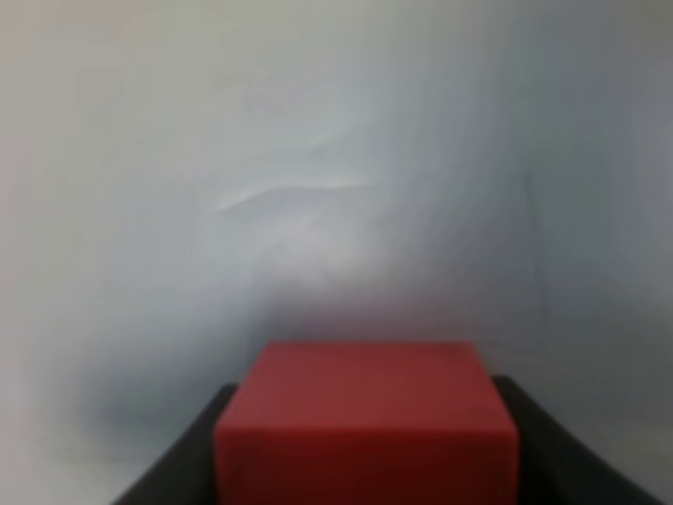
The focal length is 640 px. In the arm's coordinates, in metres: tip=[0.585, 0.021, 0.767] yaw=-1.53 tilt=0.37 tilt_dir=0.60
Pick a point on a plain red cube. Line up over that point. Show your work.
Plain red cube: pixel (369, 417)
Going straight down, the gripper lands at: (351, 412)
Offset right in the image: about 0.005 m
Offset up in the image: about 0.005 m
Image right, in the arm's axes = (cos(yaw), sin(yaw)) = (cos(-1.53), sin(-1.53)) = (0.041, -0.999)
Image up, in the arm's axes = (-sin(yaw), cos(yaw)) = (0.999, 0.041)
Move = offset right * image right + offset up * image up = 0.005 * (0.041, -0.999) + 0.005 * (0.999, 0.041) = (0.005, -0.005) m
New position = tip + move = (0.585, 0.021) + (0.005, -0.005) = (0.590, 0.016) m
Length of the move = sqrt(0.005^2 + (-0.005)^2) = 0.007 m
Lined up before moving (within 0.02 m)? 0.007 < 0.02, so yes
